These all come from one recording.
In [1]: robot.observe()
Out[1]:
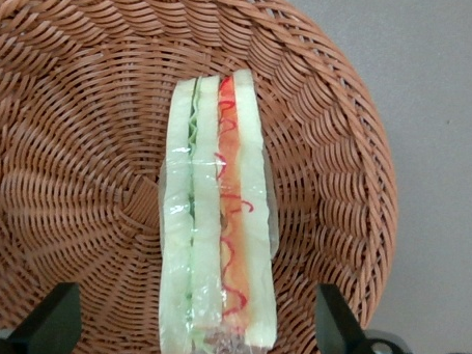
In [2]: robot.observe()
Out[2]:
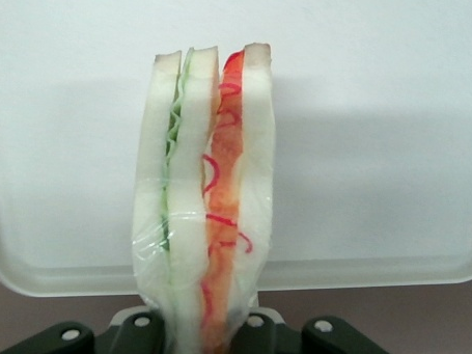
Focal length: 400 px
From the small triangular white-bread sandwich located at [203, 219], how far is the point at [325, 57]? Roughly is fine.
0.18m
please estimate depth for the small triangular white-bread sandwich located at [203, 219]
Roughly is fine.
0.12m
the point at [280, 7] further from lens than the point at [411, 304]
no
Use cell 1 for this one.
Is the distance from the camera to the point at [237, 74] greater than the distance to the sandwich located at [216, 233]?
yes
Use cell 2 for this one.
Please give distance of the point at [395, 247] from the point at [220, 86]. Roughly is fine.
0.22m
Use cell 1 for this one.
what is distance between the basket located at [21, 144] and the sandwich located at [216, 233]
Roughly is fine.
0.17m
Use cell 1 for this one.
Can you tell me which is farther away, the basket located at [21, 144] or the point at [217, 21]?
the basket located at [21, 144]
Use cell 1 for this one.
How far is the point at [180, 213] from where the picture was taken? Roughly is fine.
0.19m
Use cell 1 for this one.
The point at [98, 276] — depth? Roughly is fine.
0.29m
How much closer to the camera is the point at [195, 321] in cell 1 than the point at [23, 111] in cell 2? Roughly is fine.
0.10m
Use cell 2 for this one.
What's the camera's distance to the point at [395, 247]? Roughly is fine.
0.31m
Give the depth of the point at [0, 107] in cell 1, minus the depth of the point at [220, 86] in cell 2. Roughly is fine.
0.11m
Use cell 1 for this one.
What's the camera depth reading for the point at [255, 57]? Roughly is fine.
0.24m
